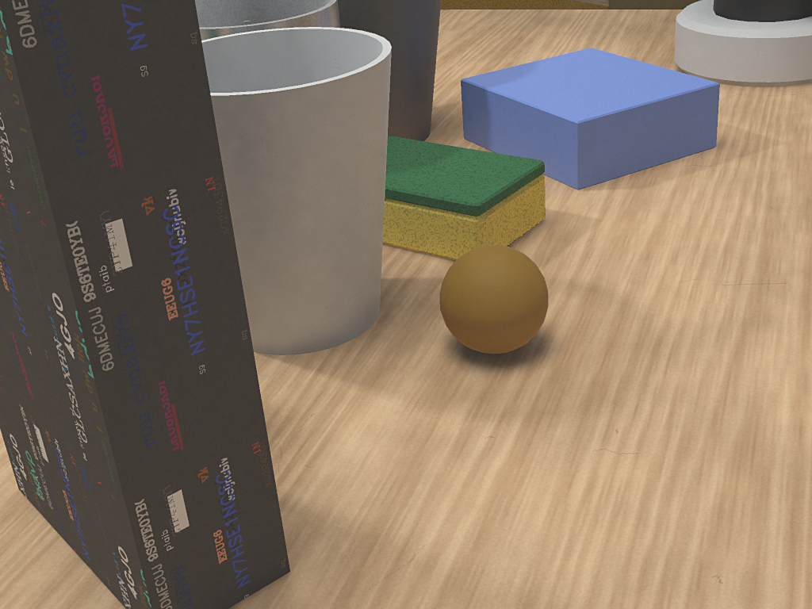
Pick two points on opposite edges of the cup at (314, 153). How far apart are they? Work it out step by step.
Physical span ≈ 12.7 cm
Opposite edges: (293, 28), (346, 342)
Apparent span = √((346 - 293)² + (342 - 28)²) = 318 px
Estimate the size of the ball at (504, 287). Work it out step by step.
Physical span ≈ 3.8 cm
Opposite edges: (455, 337), (532, 261)
Apparent span = √((532 - 455)² + (337 - 261)²) = 108 px
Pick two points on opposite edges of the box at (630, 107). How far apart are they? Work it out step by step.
Physical span ≈ 13.2 cm
Opposite edges: (478, 144), (719, 86)
Apparent span = √((719 - 478)² + (144 - 86)²) = 248 px
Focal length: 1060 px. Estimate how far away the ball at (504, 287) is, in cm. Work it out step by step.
Distance from the camera = focal length × physical span / apparent span = 1060 × 3.8 / 108 = 37.3 cm
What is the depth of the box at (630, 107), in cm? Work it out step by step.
Distance from the camera = focal length × physical span / apparent span = 1060 × 13.2 / 248 = 56.4 cm
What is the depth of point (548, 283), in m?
0.440
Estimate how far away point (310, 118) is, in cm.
35.2
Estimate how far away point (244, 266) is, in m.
0.383
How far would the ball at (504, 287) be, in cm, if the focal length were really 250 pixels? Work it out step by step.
Distance from the camera = focal length × physical span / apparent span = 250 × 3.8 / 108 = 8.8 cm
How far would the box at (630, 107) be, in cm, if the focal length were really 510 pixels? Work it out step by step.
Distance from the camera = focal length × physical span / apparent span = 510 × 13.2 / 248 = 27.1 cm
